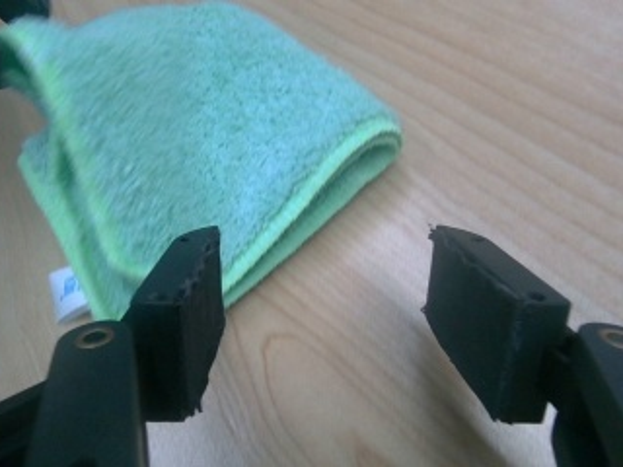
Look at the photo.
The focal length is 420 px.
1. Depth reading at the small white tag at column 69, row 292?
roughly 156 mm
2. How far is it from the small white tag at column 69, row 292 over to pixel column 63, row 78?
roughly 78 mm
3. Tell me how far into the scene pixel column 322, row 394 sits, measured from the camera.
roughly 124 mm
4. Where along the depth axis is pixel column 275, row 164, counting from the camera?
roughly 144 mm
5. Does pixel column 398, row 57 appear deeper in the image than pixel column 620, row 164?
yep
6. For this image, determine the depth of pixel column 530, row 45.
roughly 169 mm
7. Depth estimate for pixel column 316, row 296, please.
roughly 139 mm
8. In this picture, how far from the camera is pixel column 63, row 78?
roughly 142 mm
